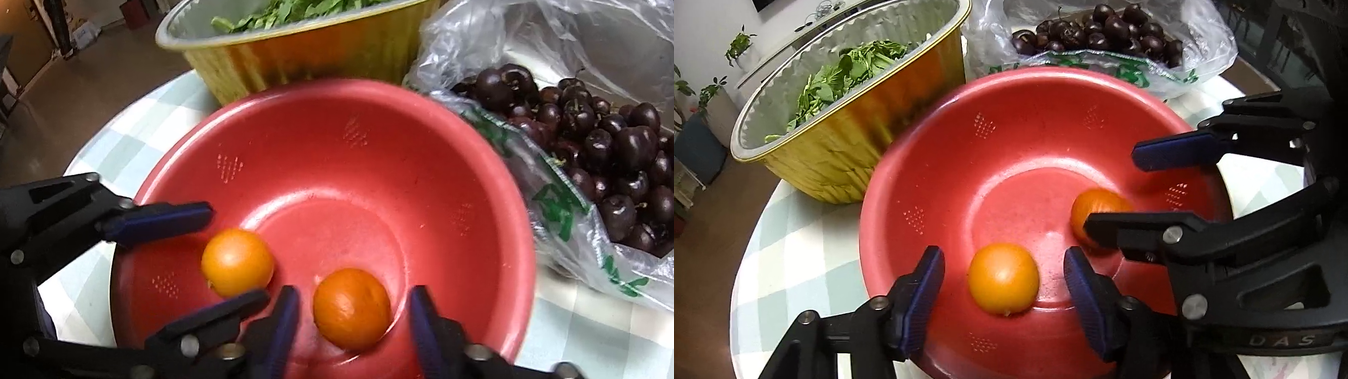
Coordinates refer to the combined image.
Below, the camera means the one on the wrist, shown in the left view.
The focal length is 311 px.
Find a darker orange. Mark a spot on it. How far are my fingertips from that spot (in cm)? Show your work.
Where the fingertips would meet: at (355, 300), depth ≈ 12.9 cm
Darker orange: at (352, 308), depth ≈ 13.4 cm
Forward = object depth - fingertip depth = 13.4 - 12.9 = 0.5 cm
Right of the fingertips ≈ -0.2 cm
Down from the fingertips ≈ 0.5 cm
Distance = sqrt(forward^2 + right^2 + down^2) = sqrt(0.5^2 + (-0.2)^2 + 0.5^2) = 0.7 cm
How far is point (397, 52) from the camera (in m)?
0.178
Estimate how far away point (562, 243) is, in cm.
11.8
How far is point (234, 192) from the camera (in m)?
0.185
